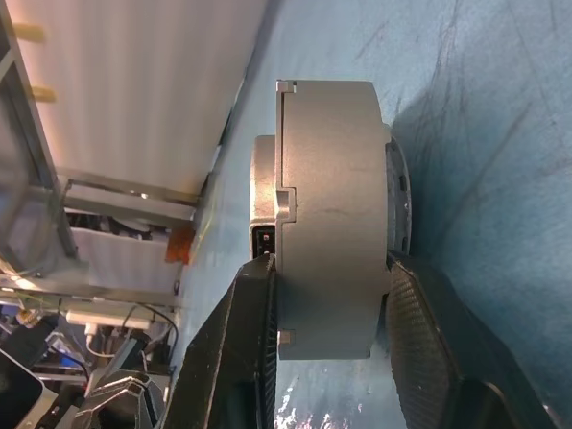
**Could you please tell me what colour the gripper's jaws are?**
Black

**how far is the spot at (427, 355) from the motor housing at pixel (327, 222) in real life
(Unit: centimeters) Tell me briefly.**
Looks like 3.4 centimetres.

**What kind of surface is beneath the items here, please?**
A scuffed, blue flat surface

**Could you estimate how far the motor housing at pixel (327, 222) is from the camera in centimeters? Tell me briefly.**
About 8.5 centimetres from the camera.

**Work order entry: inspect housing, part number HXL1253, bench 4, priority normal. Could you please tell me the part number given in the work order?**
HXL1253

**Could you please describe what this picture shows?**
A gripper's two dark jaws are holding a grey, rounded metallic part above a blue surface, with cables and equipment in the background.

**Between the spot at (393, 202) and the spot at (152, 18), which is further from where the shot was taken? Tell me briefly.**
The spot at (152, 18) is the farther one.

